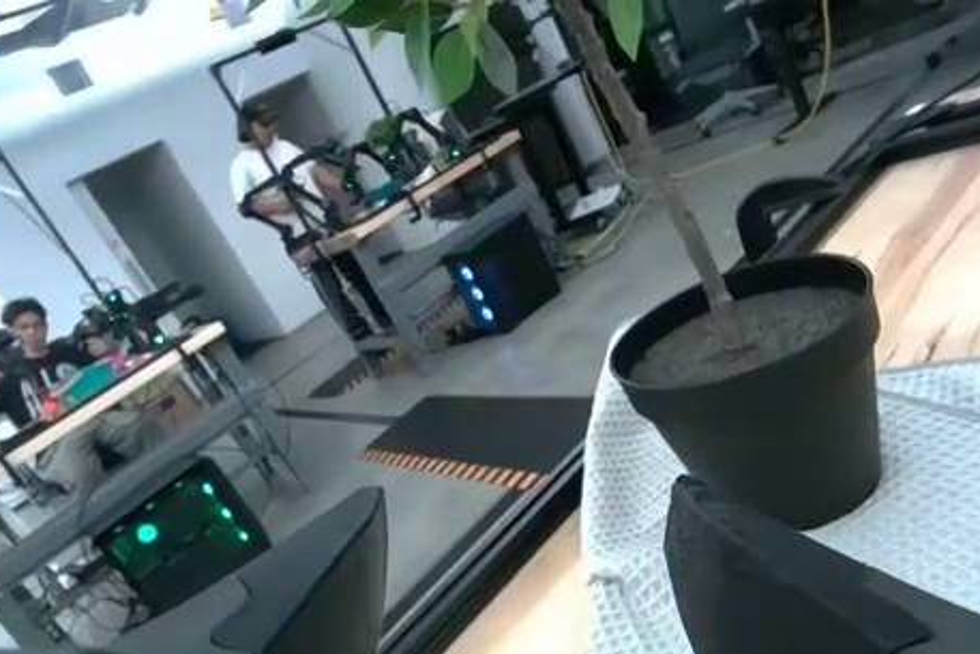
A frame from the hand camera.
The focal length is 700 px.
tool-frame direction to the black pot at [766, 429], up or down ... down
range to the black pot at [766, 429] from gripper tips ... 22.4 centimetres
